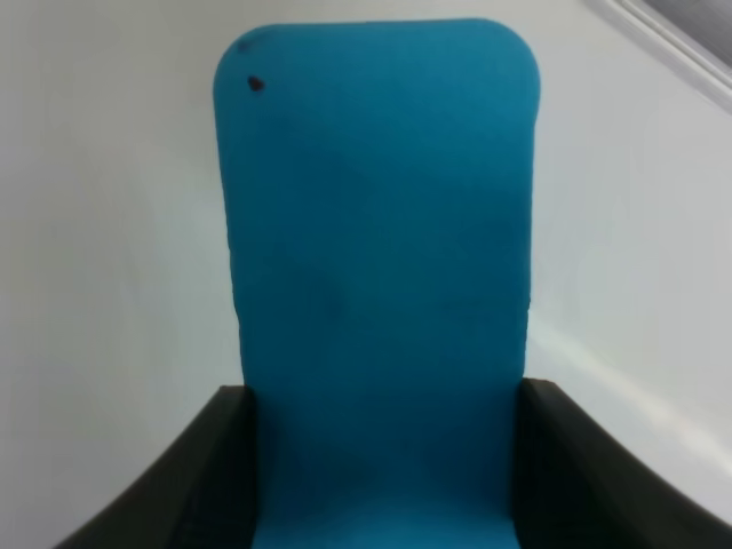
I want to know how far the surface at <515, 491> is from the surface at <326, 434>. 3.4 centimeters
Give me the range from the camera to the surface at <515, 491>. 11.9 centimeters
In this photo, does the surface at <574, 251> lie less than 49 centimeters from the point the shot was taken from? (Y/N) Y
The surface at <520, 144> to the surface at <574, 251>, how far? 21.0 centimeters
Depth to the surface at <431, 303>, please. 11.2 centimeters
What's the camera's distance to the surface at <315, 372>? 11.3 centimeters
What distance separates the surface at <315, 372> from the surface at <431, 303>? 2.2 centimeters
